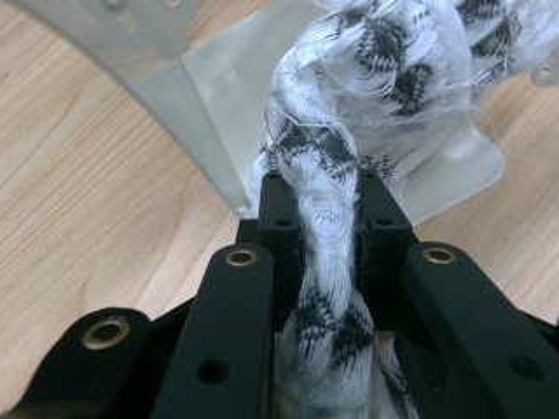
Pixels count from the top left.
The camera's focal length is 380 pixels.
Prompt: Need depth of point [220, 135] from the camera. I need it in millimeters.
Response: 165 millimetres

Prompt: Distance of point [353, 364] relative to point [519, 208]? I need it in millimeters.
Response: 83 millimetres

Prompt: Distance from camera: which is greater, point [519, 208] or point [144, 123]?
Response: Point [144, 123]

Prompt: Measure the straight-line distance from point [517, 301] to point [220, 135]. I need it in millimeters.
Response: 126 millimetres

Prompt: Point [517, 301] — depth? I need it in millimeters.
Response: 108 millimetres

